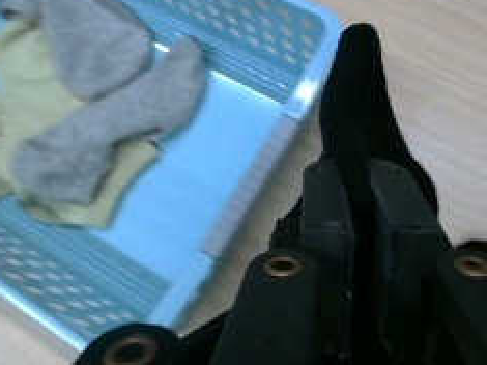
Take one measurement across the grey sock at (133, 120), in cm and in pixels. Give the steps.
True size ≈ 13.7 cm
Opposite edges: (29, 189), (206, 73)
Size in pixels = √((206 − 29)² + (189 − 73)²) = 212 px
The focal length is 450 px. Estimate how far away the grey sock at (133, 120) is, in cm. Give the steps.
Depth = focal length × true size / size in pixels = 450 × 13.7 / 212 = 29.1 cm
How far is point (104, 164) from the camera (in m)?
0.297
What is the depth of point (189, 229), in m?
0.299
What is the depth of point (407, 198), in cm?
8.9
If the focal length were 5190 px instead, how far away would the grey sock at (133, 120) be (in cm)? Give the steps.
Depth = focal length × true size / size in pixels = 5190 × 13.7 / 212 = 335.4 cm
